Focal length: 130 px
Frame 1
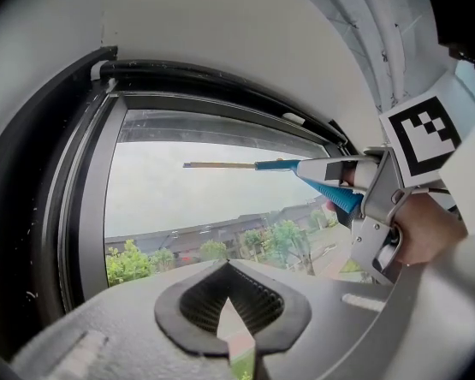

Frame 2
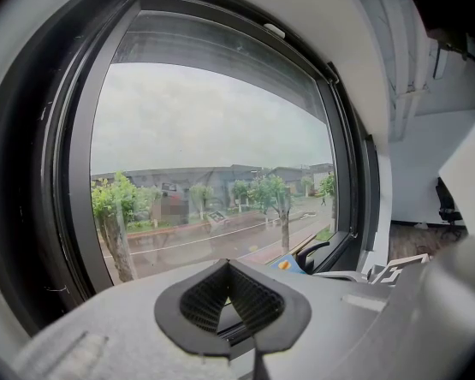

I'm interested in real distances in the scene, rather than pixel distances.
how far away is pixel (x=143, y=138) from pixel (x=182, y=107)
It's about 0.098 m.
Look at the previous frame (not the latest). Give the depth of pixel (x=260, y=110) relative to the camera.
0.249 m from the camera.
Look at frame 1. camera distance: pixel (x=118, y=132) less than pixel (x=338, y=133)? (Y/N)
Y
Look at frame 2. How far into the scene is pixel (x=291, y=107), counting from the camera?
Pixel (x=291, y=107) sits about 0.393 m away.
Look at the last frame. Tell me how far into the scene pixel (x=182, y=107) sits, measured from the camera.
Close to 0.217 m.
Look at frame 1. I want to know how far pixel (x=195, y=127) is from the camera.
Somewhere near 0.263 m.
